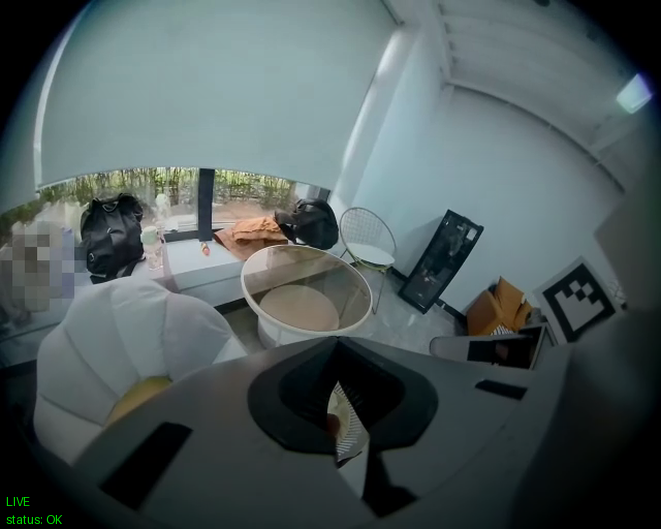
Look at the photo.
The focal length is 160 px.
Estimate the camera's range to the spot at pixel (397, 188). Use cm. 162.3
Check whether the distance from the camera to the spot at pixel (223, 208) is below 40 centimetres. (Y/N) N
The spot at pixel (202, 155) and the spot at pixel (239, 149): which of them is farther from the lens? spot at pixel (239, 149)
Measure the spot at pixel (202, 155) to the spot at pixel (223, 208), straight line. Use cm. 45.4
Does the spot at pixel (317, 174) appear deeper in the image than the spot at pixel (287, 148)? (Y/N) Y
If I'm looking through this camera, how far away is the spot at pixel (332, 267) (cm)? 97.8
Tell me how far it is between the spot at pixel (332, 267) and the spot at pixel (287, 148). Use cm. 75.4
